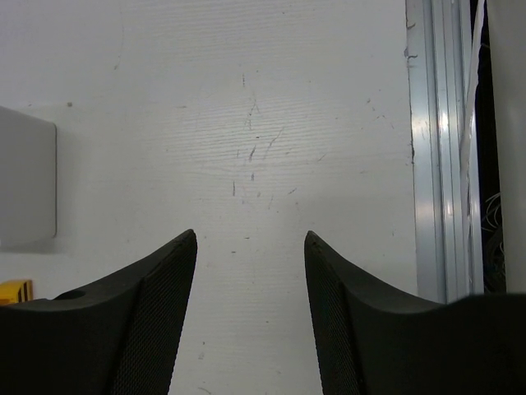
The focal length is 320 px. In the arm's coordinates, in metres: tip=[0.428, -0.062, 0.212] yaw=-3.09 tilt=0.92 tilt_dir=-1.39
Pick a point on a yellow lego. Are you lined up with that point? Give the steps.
Yellow lego: at (15, 291)
Spot straight below the gripper: (287, 222)
Error right in the picture ~ -0.323 m
Error up in the picture ~ -0.087 m
Picture right, in the arm's axes = (cos(yaw), sin(yaw)) = (cos(-3.09), sin(-3.09)) = (-0.999, -0.052)
Picture up, in the arm's axes = (-sin(yaw), cos(yaw)) = (0.052, -0.999)
Move = error right * picture right + error up * picture up = -0.323 * (-0.999, -0.052) + (-0.087) * (0.052, -0.999) = (0.318, 0.104) m
Goal = tip + move = (0.428, -0.062) + (0.318, 0.104) = (0.746, 0.042) m
Length of the move = sqrt(0.318**2 + 0.104**2) = 0.335 m
Lined up (within 0.02 m)? 0.335 >= 0.02, so no
